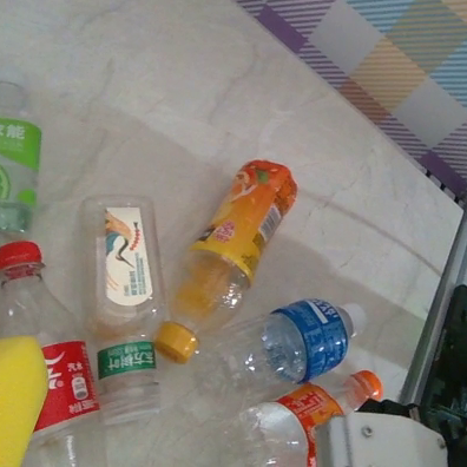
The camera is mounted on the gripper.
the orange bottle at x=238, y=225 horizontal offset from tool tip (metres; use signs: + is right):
-0.029
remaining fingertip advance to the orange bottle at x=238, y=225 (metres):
0.276
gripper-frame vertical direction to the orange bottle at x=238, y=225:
down
